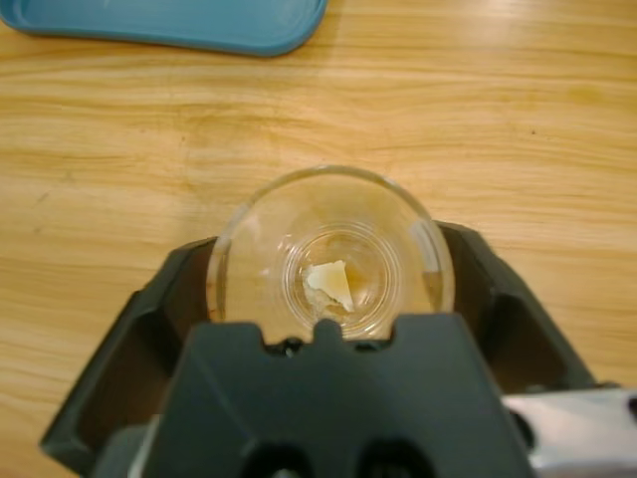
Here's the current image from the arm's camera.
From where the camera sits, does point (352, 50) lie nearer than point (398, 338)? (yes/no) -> no
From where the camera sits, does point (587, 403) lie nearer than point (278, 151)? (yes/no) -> yes
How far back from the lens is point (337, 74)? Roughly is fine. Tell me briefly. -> About 175 millimetres from the camera.
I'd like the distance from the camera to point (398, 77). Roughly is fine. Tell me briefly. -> 171 millimetres or so.
